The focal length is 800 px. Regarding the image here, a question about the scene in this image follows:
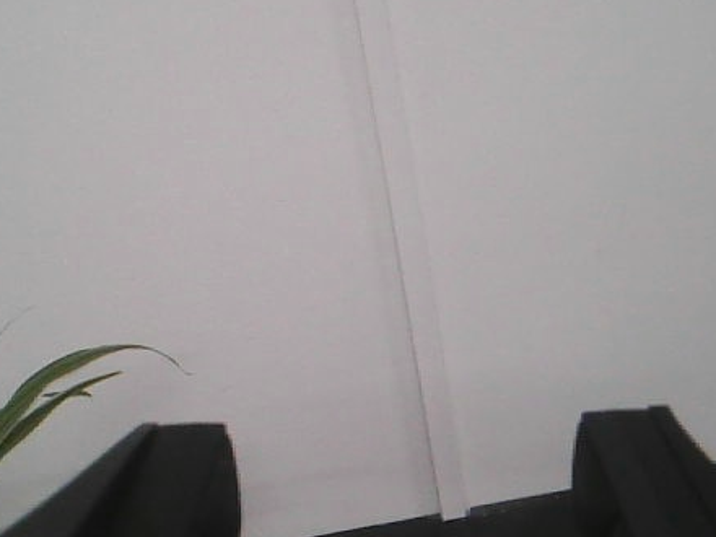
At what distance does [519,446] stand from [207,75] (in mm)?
463

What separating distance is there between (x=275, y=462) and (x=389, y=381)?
139mm

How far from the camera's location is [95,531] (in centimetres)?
9.2

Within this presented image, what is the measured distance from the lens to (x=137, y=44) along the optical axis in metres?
0.690

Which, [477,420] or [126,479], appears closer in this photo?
[126,479]

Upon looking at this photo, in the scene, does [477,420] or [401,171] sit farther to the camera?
[477,420]

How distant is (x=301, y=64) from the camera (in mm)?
696

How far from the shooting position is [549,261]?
2.459ft

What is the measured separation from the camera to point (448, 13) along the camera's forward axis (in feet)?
2.258

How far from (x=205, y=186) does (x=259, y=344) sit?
156 mm

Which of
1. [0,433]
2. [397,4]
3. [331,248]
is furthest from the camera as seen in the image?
[331,248]

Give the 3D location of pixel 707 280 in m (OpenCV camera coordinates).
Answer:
(0.336, 0.012, 0.759)

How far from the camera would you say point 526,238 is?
74.3 cm

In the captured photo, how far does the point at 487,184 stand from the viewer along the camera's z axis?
0.728 meters

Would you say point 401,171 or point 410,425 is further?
point 410,425

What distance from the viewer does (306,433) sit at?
0.787 meters

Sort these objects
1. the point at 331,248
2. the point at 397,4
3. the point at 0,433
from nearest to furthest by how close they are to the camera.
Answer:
the point at 0,433 → the point at 397,4 → the point at 331,248

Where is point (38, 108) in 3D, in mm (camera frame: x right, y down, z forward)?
(-270, -136, 701)

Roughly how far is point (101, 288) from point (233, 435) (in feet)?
0.602

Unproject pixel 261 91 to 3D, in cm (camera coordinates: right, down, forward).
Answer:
(-8.3, -15.3, 70.2)

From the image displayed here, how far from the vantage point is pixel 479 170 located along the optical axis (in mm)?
725

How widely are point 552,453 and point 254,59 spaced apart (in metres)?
0.476

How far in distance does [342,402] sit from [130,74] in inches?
13.97
